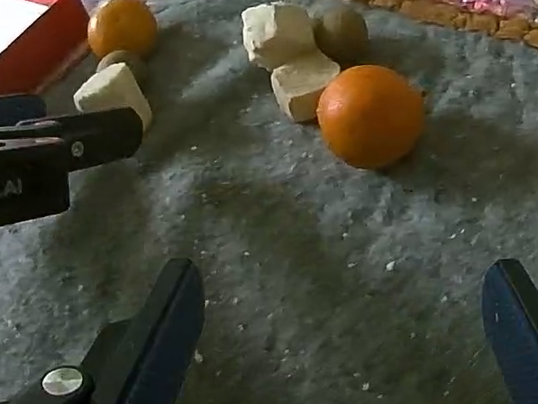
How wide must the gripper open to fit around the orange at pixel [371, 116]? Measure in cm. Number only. 3
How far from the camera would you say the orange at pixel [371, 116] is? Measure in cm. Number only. 17
